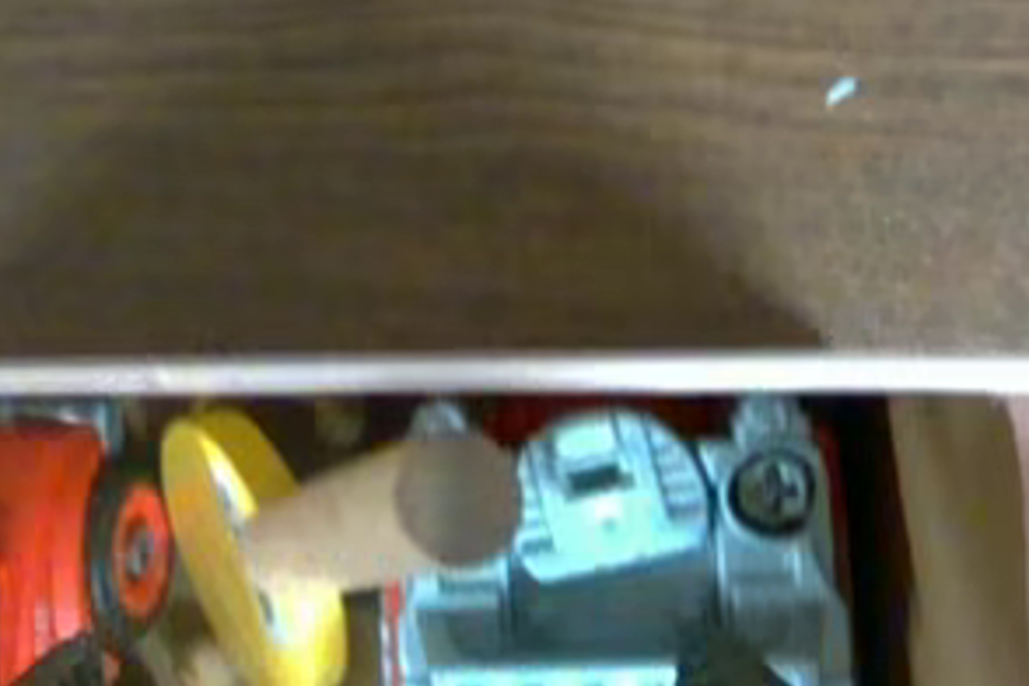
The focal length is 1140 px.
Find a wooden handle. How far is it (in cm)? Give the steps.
Location: (407, 512)
Opposite edges: (367, 456), (397, 578)
Apparent size = sqrt((397 - 367)^2 + (578 - 456)^2) = 126 px
Real size: about 1.4 cm
Distance from the camera = focal length * real size / apparent size = 1140 * 1.4 / 126 = 12.7 cm
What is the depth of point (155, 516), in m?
0.20
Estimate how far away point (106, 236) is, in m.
0.23
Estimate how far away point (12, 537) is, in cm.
17.4
